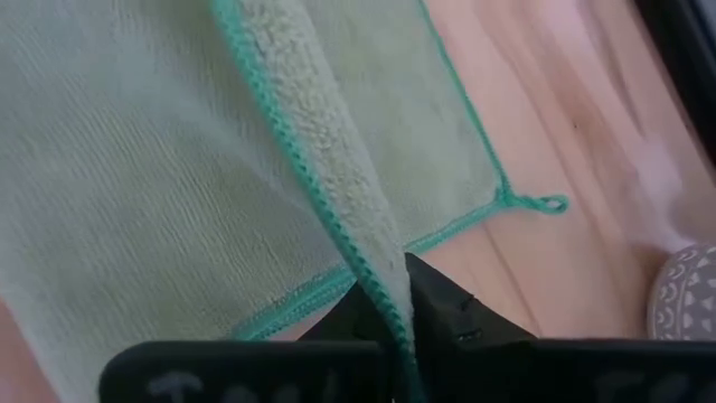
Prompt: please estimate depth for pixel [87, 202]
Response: Roughly 12.6 cm from the viewpoint.

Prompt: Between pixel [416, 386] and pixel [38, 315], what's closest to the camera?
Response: Pixel [416, 386] is closer to the camera.

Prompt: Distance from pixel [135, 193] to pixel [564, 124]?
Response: Roughly 20.9 cm in a straight line.

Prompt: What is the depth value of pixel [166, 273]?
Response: The camera is 13.1 cm from pixel [166, 273].

